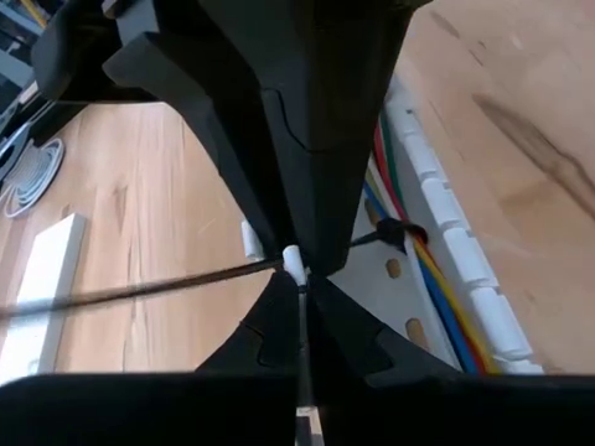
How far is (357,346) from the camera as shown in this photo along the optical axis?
0.069 meters

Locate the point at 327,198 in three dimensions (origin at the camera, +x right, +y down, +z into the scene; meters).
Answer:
(0.007, -0.006, 0.096)

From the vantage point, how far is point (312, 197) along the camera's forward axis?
0.094 meters

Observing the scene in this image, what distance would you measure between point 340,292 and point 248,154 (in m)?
0.041

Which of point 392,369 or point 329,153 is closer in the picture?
point 392,369

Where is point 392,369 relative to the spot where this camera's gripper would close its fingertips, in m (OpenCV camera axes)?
(0.012, 0.002, -0.050)

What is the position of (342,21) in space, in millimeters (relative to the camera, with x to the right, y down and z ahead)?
(9, -39, 78)

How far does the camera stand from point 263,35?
77 millimetres

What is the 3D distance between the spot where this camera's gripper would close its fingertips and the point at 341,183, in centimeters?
3.3

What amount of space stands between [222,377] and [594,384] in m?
0.033

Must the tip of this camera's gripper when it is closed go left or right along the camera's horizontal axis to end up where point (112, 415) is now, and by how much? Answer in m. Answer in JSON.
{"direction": "left", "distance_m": 0.018}

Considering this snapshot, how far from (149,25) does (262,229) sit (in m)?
0.056

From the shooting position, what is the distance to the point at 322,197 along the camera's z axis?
0.095m

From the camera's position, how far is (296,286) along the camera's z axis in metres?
0.097

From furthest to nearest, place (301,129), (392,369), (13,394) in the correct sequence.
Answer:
(301,129) > (392,369) > (13,394)

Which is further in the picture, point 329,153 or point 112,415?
point 329,153

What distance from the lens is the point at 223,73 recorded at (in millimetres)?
94

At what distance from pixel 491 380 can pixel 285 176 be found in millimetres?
67

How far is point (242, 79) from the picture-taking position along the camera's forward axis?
0.322 feet

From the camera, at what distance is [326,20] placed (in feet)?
0.250

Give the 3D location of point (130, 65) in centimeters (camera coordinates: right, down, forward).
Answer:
(-3.6, -3.4, 8.5)

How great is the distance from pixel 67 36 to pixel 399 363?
96mm

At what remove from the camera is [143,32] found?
0.264 feet

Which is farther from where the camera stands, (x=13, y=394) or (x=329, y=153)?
(x=329, y=153)

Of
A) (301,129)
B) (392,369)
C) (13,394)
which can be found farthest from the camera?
(301,129)
